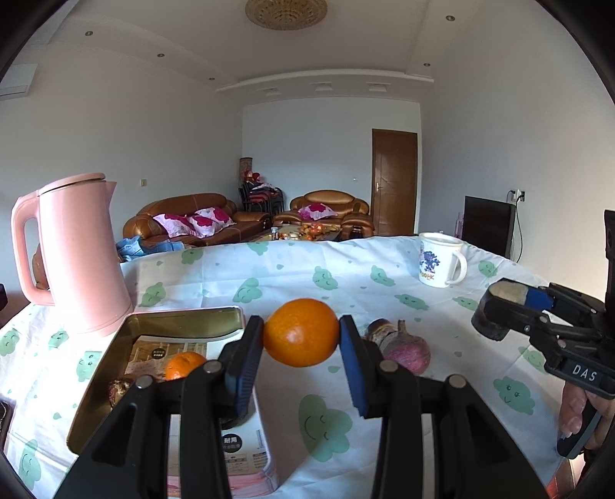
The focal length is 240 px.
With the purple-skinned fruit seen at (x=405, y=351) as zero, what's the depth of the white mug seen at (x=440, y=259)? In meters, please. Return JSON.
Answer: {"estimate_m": 0.203}
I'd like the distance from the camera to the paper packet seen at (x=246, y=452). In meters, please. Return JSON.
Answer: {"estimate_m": 0.131}
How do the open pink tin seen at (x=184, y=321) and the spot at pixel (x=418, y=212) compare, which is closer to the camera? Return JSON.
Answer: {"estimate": "open pink tin seen at (x=184, y=321)"}
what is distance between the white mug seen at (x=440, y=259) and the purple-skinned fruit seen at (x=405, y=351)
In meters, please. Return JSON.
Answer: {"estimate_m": 0.281}
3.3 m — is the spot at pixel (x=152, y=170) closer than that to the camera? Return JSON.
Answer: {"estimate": true}
